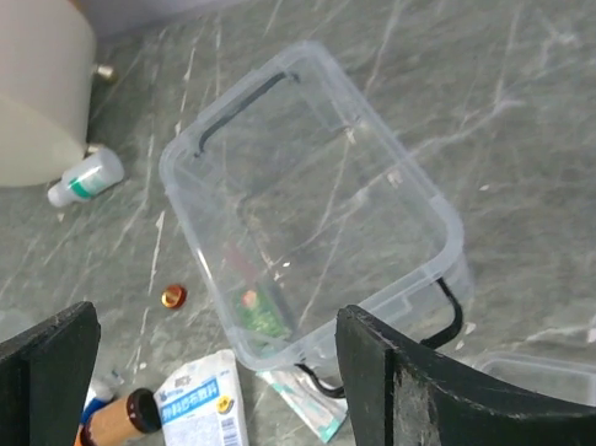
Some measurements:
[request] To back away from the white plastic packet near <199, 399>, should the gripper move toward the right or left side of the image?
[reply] right
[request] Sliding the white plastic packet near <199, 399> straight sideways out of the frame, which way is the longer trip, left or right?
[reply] right
